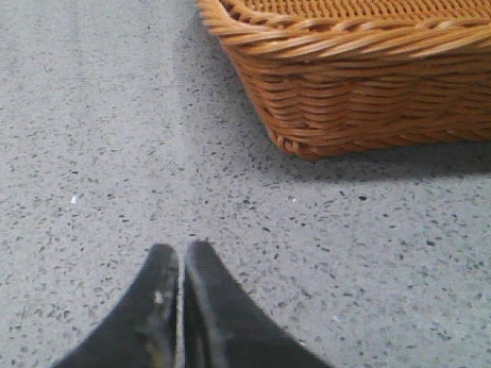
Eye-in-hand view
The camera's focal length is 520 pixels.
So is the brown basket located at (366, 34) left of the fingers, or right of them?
Easy: right.
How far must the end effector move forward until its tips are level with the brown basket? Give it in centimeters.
Around 7.0 centimeters to go.
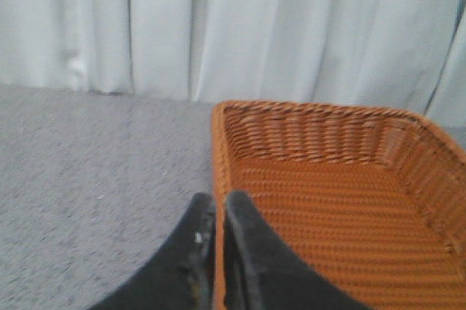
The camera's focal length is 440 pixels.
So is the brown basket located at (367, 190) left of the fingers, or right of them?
Easy: right.
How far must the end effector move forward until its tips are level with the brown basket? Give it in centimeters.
Around 29.3 centimeters to go.
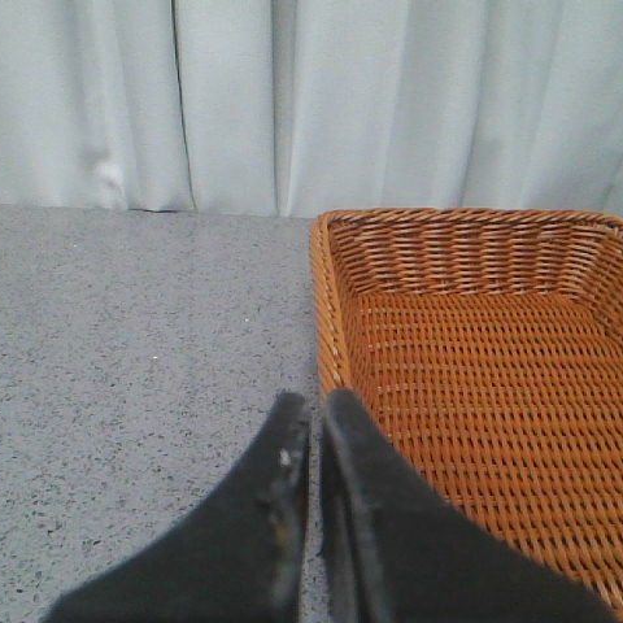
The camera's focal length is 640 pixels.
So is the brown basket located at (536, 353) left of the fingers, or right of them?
Easy: right.
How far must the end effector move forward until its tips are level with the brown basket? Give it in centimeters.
Around 27.3 centimeters to go.
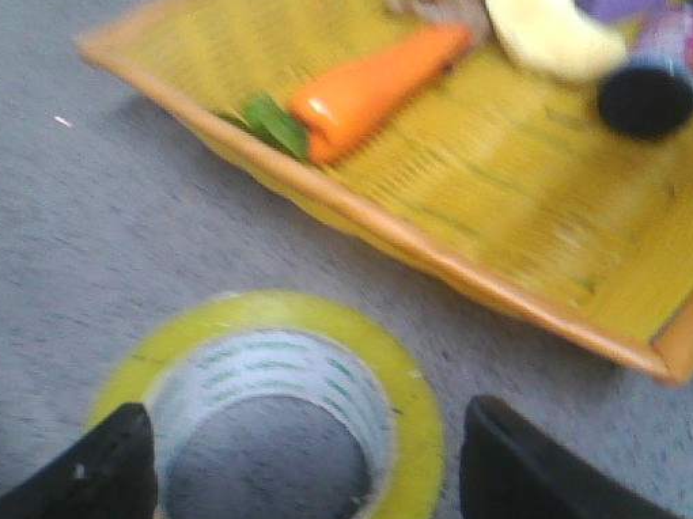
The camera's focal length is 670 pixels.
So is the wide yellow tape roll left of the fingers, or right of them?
Easy: left.
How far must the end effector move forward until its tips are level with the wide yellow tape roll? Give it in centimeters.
Around 12.3 centimeters to go.
